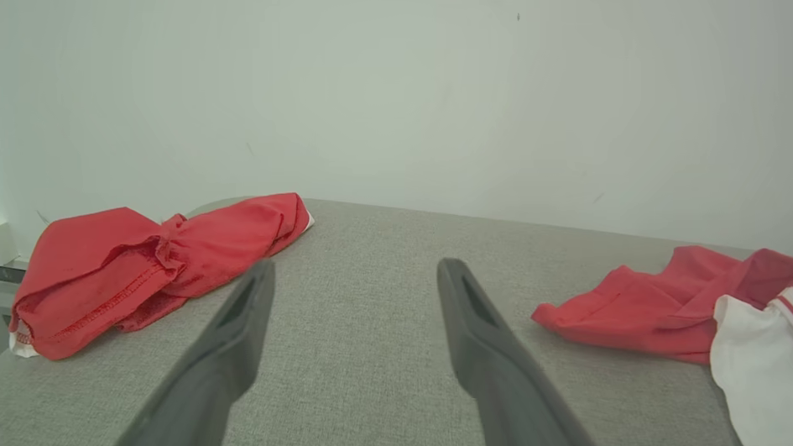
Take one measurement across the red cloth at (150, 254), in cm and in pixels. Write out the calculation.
Actual span ≈ 26.4 cm
Endpoints: (13, 307), (299, 197)
Span in pixels = √((299 - 13)² + (307 - 197)²) = 306 px
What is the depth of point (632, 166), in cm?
61.8
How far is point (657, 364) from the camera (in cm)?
28.0
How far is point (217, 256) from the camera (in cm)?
34.7
